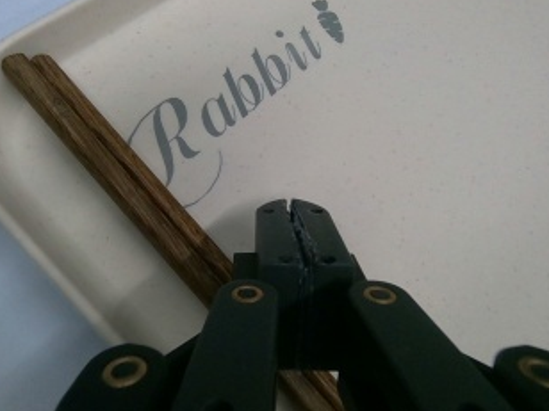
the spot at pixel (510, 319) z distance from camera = 5.1in
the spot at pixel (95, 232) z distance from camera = 4.3in
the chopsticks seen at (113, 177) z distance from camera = 4.3in
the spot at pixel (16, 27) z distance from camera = 4.9in
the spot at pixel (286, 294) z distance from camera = 3.0in
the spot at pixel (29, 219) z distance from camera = 4.0in
